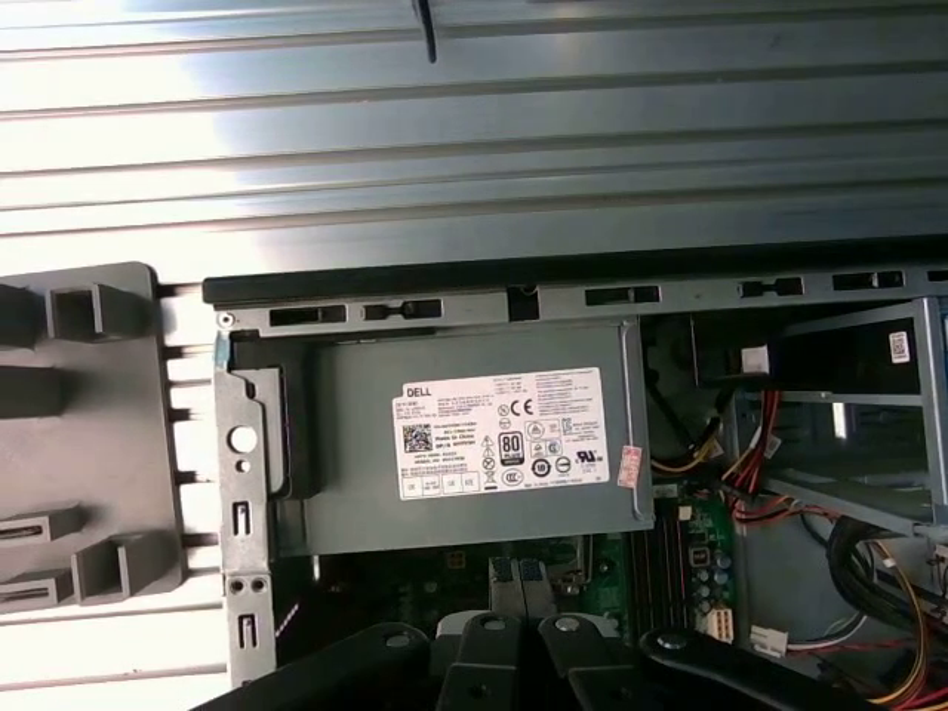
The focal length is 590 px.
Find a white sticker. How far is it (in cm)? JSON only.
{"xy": [522, 430], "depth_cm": 21.6}
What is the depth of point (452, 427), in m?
0.21
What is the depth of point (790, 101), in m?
0.39
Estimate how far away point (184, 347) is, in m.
0.37
